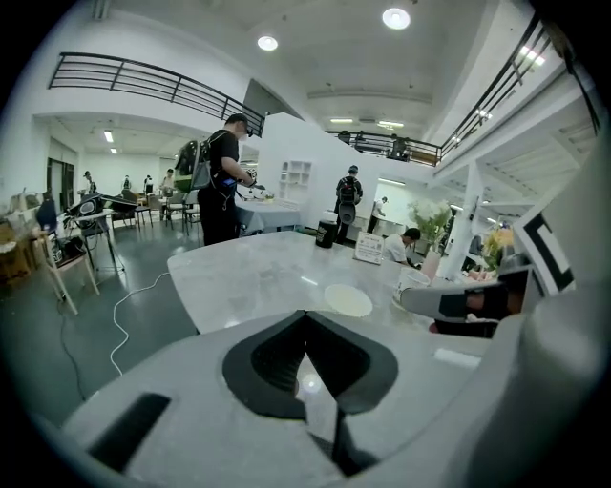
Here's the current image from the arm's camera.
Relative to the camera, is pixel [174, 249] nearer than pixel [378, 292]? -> No
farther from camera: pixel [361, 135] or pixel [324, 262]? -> Pixel [361, 135]
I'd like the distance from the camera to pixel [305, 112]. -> Approximately 15.9 feet
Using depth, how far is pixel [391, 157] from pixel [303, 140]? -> Approximately 9.8 feet
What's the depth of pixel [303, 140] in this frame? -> Approximately 11.6 feet
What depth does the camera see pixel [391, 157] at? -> Approximately 13.2 feet
